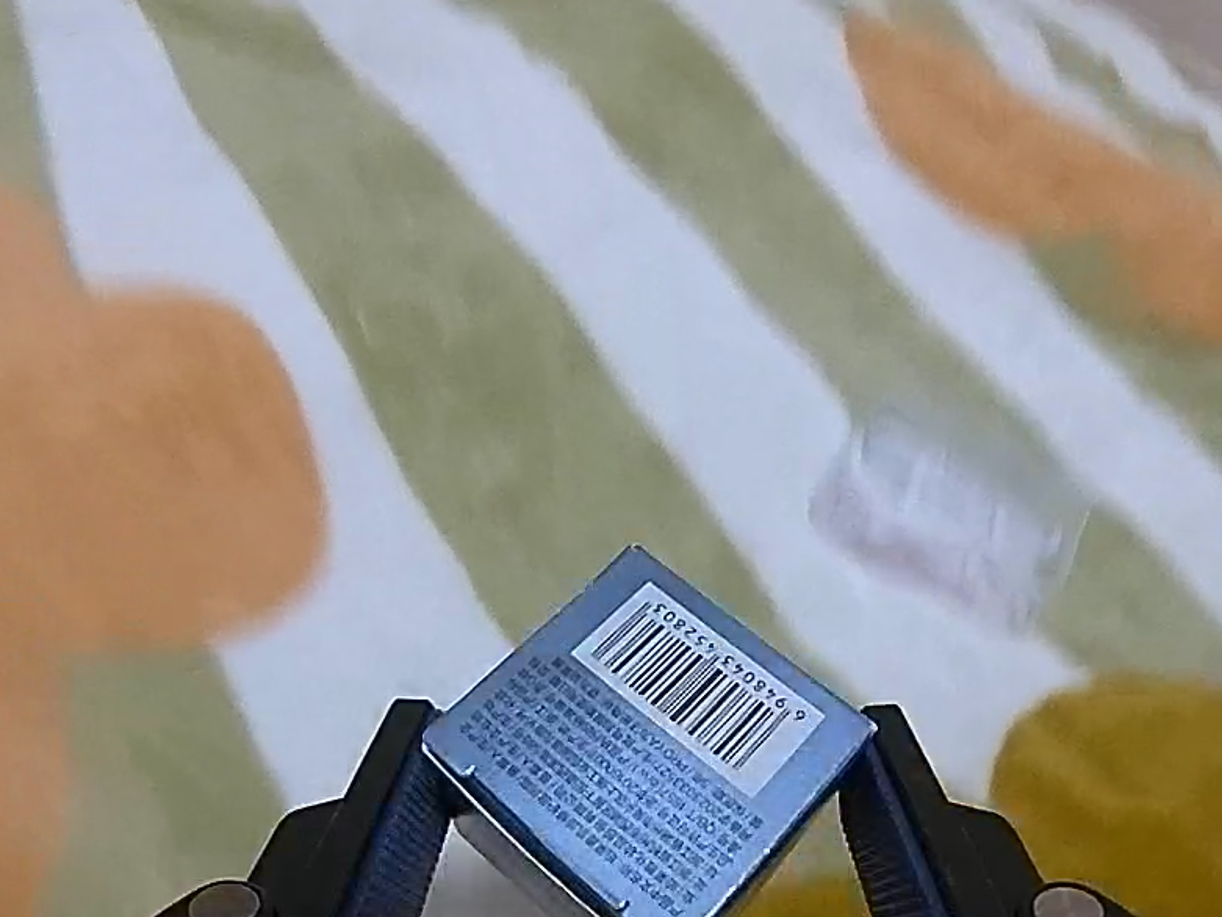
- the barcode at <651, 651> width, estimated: 1.2 cm
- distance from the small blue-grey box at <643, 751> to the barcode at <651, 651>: 1.2 cm
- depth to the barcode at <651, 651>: 10.3 cm
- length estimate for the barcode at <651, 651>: 2.4 cm
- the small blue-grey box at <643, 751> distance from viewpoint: 9.6 cm
